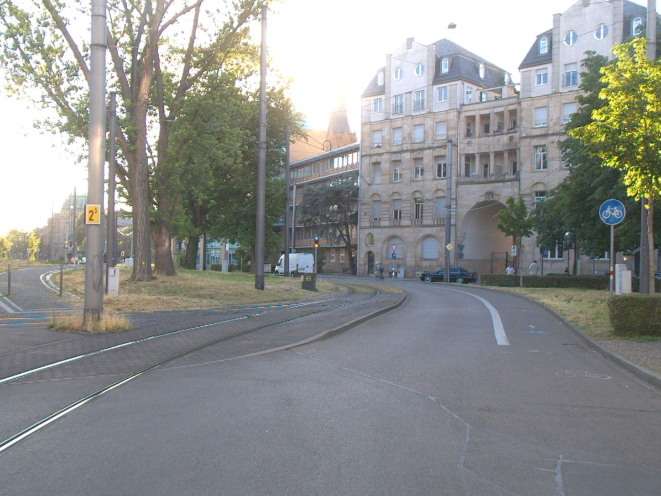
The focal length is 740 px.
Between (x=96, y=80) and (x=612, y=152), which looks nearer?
(x=96, y=80)

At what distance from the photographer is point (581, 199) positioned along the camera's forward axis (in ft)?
139

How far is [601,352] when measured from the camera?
597 inches

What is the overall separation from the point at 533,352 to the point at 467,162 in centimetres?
6627

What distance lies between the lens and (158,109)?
34740 mm

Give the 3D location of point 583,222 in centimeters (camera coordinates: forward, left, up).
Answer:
(4078, -1389, 131)

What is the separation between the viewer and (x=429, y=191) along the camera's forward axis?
263 feet

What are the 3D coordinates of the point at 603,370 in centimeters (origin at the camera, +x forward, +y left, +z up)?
(1220, -449, -193)

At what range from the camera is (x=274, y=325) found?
18847mm

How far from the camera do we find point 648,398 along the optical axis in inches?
380

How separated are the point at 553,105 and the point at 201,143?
46.1 m

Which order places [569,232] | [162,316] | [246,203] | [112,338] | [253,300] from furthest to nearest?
[246,203] → [569,232] → [253,300] → [162,316] → [112,338]

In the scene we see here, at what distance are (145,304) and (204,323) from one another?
4.88 m

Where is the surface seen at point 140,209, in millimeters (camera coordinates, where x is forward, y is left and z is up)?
(28429, 7378, 1411)

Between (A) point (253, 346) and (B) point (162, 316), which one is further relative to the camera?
(B) point (162, 316)

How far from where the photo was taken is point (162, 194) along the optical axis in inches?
1388

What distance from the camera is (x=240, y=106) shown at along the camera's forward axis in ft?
123

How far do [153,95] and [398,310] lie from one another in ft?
51.3

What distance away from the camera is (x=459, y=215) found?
77657 mm

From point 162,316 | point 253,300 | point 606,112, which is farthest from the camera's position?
point 253,300

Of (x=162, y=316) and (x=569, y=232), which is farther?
(x=569, y=232)

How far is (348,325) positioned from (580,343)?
216 inches

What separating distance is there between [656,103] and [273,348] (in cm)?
1185
